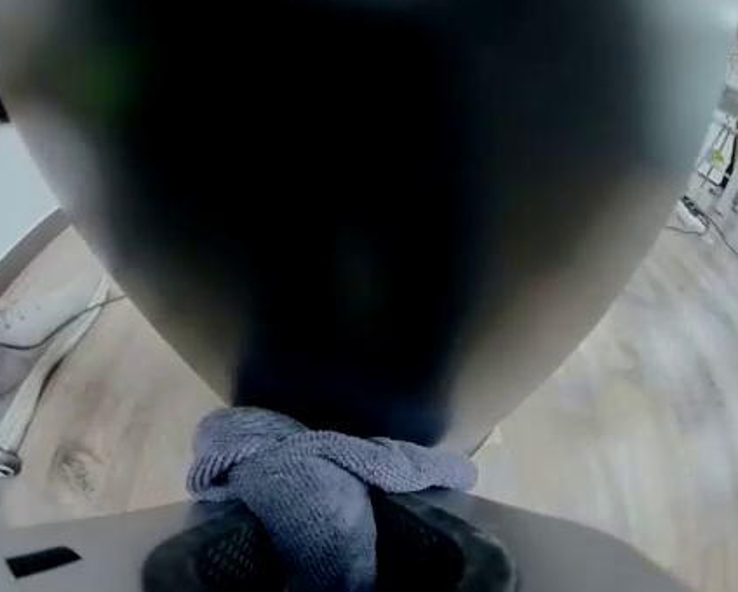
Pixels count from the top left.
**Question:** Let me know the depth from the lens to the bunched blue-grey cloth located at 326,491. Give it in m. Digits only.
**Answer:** 0.059

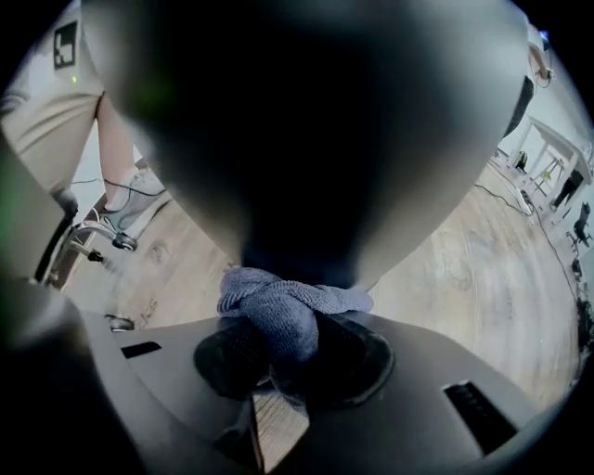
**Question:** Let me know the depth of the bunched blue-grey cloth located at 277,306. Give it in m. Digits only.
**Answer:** 0.076

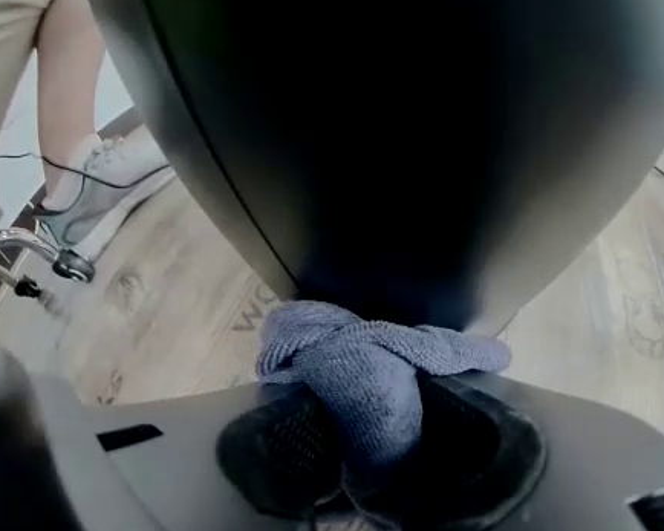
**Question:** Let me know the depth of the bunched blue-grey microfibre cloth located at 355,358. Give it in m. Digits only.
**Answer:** 0.083

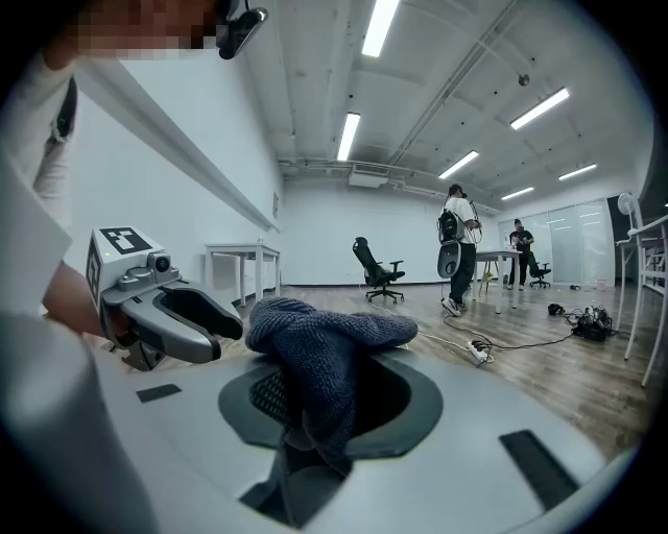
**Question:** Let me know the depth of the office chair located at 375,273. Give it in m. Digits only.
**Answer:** 2.446

